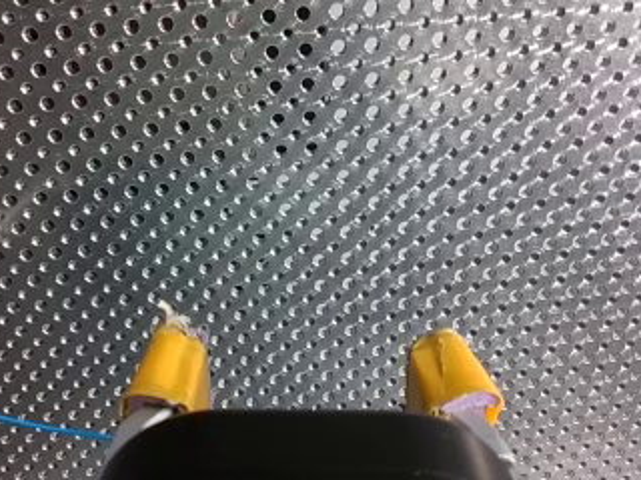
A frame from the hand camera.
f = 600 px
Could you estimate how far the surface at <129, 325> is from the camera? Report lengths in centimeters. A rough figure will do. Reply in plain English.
44cm from the camera.
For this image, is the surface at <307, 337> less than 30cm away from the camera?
Nope
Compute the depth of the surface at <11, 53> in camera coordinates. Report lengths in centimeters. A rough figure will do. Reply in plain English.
About 36cm from the camera.
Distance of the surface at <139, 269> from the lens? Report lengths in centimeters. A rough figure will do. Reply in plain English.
It's about 42cm away.
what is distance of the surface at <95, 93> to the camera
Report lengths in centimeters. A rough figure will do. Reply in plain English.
Approximately 37cm.
